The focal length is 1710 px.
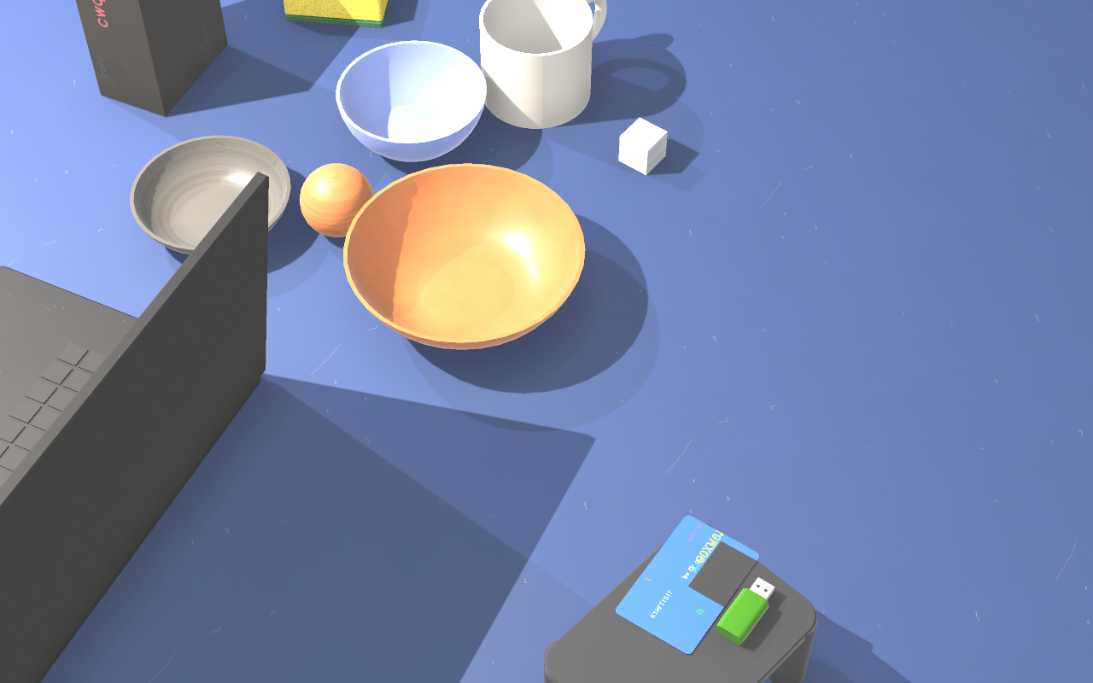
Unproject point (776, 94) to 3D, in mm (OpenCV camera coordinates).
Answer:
(193, -207, 1433)

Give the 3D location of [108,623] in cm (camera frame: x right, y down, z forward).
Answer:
(-28.5, 18.4, 111.2)

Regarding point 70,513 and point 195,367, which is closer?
point 70,513

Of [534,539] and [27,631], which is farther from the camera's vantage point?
[534,539]

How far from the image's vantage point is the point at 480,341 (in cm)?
120.0

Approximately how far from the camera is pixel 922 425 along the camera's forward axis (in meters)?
1.22

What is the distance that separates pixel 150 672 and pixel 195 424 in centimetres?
16.6

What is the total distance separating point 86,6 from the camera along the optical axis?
1.35 meters

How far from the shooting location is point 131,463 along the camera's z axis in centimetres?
106.0

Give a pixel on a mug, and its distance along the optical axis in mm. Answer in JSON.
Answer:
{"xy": [538, 77], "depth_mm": 1362}

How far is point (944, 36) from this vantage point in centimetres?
148.0

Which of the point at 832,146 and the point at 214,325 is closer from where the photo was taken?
the point at 214,325

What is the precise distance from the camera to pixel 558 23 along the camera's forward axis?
142.7cm

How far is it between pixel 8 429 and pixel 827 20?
77.0cm

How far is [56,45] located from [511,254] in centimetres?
46.5

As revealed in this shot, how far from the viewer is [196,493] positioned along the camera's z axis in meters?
1.18

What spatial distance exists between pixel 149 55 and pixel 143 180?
0.354 ft

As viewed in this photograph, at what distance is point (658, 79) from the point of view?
4.738ft
